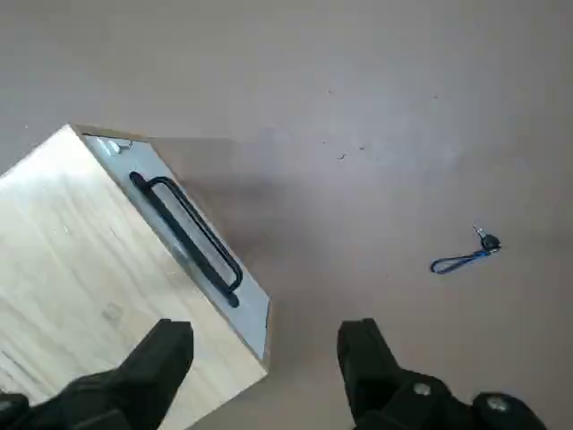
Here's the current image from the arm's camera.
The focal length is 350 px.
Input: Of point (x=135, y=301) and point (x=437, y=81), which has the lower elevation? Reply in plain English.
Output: Point (x=437, y=81) is lower.
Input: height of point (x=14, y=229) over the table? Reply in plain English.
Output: It's 21.1 cm up.
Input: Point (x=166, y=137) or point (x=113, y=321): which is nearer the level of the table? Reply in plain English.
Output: Point (x=166, y=137) is lower.
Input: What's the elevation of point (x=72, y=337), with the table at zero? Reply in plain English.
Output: Its height is 21.2 cm.
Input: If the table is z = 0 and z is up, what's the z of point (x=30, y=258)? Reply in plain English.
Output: It's 21.2 cm up.
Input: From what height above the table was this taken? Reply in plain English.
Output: The camera is at 57.3 cm.
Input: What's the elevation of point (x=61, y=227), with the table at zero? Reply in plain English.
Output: It's 21.1 cm up.
